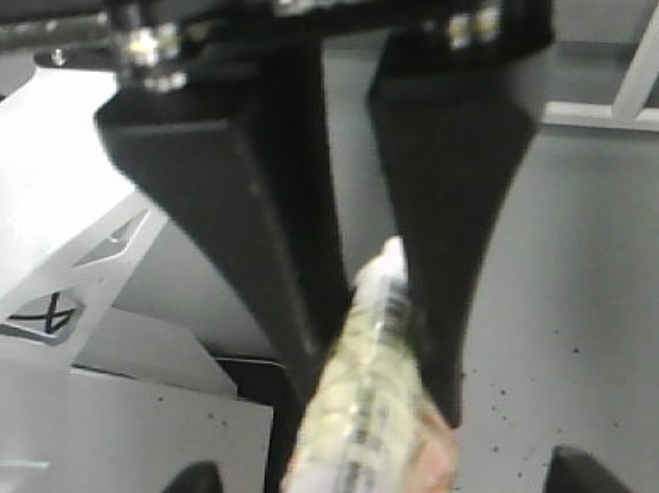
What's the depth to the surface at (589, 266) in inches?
44.4 inches
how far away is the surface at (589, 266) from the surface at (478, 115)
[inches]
42.7 inches
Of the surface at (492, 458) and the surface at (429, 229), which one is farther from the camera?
the surface at (492, 458)
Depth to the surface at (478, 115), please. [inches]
3.9 inches
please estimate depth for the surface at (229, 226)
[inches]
4.5 inches
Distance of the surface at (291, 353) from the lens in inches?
5.2 inches
